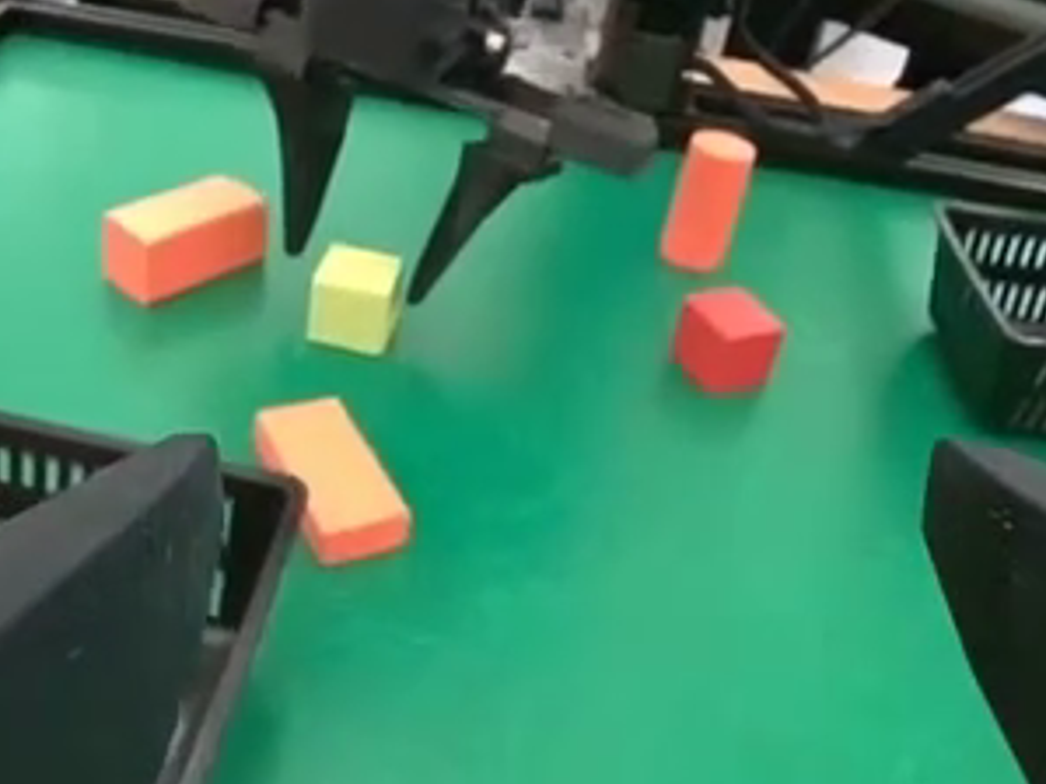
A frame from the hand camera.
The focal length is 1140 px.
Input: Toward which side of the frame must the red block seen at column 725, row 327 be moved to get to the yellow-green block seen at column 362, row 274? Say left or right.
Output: Left.
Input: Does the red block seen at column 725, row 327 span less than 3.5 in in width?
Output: Yes.
